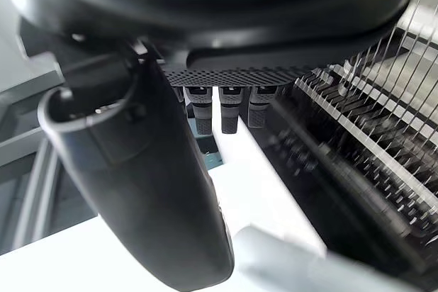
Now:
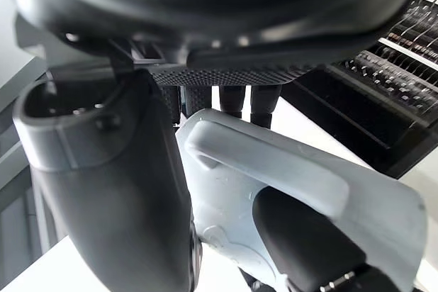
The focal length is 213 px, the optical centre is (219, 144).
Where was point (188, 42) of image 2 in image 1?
on the gripper
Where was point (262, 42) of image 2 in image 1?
on the gripper
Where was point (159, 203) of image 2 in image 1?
on the gripper
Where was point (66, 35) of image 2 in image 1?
on the gripper
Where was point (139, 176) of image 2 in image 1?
on the gripper
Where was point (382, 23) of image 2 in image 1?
on the gripper
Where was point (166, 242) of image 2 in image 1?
on the gripper
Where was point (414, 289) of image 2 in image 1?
out of view
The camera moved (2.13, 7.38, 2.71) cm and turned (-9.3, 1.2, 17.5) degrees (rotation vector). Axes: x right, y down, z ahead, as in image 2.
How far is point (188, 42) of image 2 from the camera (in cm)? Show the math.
Match in image 1: it moves with the camera, so can't triangulate
Depth by eye ≈ 4.9 cm
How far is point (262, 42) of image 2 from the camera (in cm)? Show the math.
Match in image 1: it moves with the camera, so can't triangulate
Depth by eye ≈ 5.0 cm
